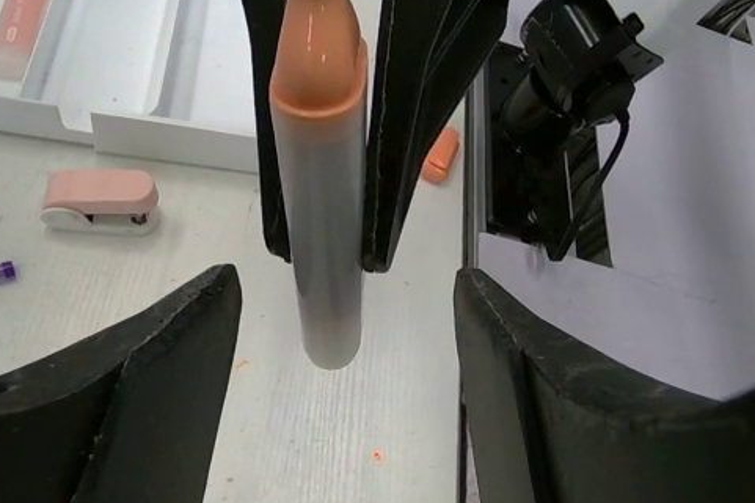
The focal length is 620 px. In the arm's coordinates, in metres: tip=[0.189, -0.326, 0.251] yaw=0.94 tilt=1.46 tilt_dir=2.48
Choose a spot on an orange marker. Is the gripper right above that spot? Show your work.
Orange marker: at (320, 65)
Spot straight below the gripper: (344, 280)
Offset right in the image ~ -0.023 m
Offset up in the image ~ -0.003 m
Image right, in the arm's axes = (cos(yaw), sin(yaw)) = (cos(0.94), sin(0.94)) = (0.590, 0.808)
Image up, in the arm's axes = (-sin(yaw), cos(yaw)) = (-0.808, 0.590)
Move = offset right * image right + offset up * image up = -0.023 * (0.590, 0.808) + (-0.003) * (-0.808, 0.590) = (-0.011, -0.020) m
Goal = tip + move = (0.189, -0.326) + (-0.011, -0.020) = (0.178, -0.346) m
Distance to move = sqrt((-0.011)**2 + (-0.020)**2) = 0.023 m
Lined up (within 0.02 m)? 0.023 >= 0.02, so no
